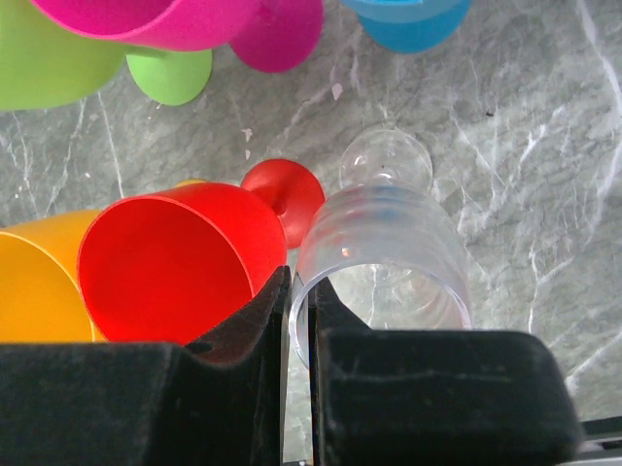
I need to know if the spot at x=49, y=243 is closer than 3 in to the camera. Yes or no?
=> No
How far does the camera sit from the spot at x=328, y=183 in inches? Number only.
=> 11.7
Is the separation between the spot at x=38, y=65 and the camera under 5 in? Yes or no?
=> No
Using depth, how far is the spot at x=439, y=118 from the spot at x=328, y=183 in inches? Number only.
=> 3.7
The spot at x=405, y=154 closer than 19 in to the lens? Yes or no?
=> Yes
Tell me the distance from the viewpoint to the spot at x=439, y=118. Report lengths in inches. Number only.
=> 10.5
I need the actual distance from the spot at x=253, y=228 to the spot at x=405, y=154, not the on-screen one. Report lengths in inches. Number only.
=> 6.1
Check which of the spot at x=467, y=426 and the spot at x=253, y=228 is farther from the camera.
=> spot at x=253, y=228
